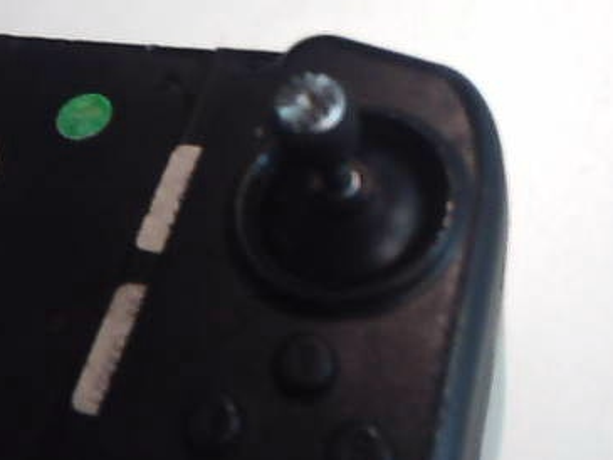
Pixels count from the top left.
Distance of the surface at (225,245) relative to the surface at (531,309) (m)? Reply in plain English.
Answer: roughly 0.062 metres
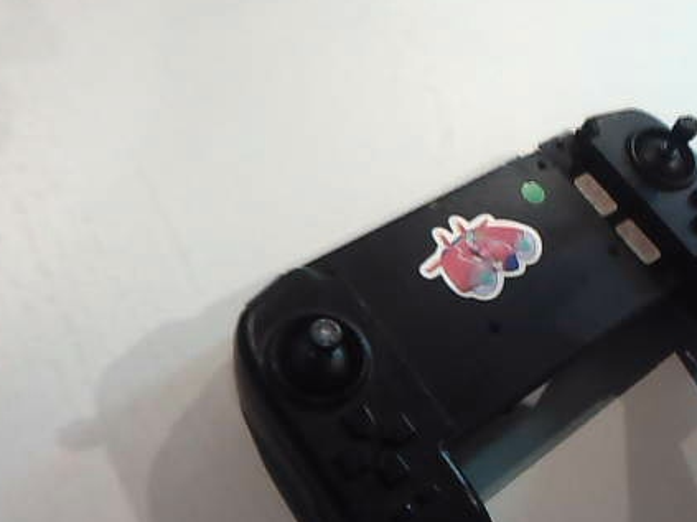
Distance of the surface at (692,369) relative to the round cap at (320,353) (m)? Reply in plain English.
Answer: roughly 0.177 metres
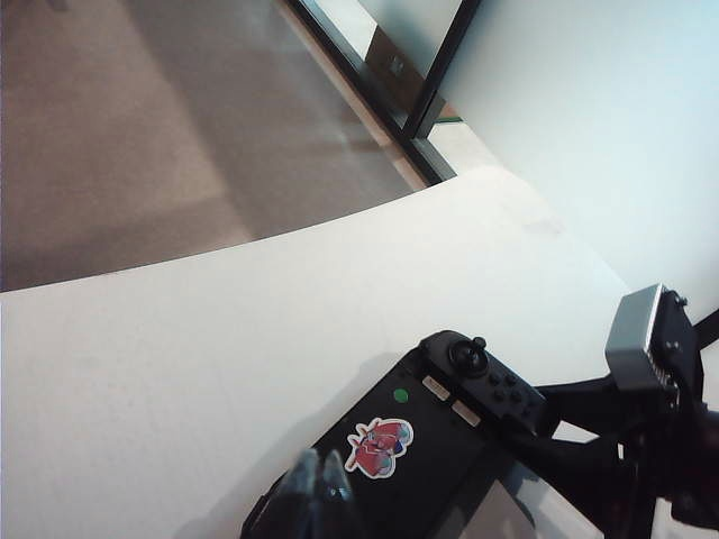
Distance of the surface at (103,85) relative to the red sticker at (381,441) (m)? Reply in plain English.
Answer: roughly 1.485 metres
